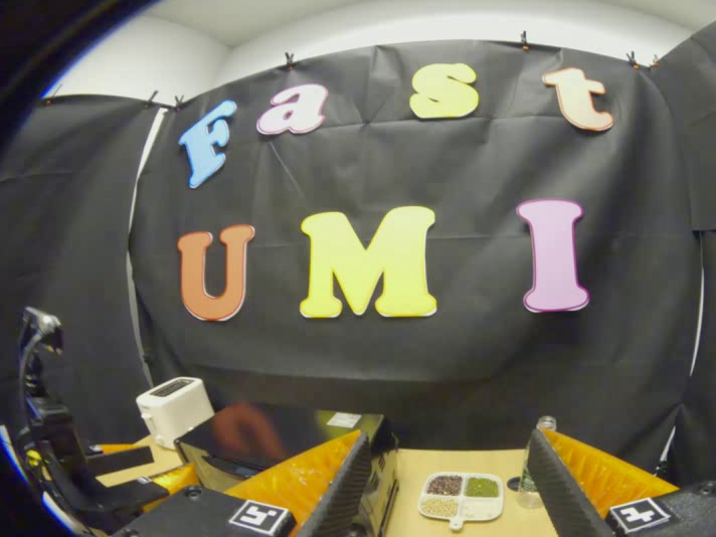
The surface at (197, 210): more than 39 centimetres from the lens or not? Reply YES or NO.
YES
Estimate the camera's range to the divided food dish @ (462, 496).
42.4 centimetres
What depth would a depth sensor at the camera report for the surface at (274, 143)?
87.7 centimetres
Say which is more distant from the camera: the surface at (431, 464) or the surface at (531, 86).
the surface at (531, 86)
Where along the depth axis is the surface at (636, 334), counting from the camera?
51.2 centimetres
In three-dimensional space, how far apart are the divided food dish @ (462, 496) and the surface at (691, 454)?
63.6 centimetres
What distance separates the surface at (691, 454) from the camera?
33.0 centimetres
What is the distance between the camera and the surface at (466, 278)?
66.7 centimetres
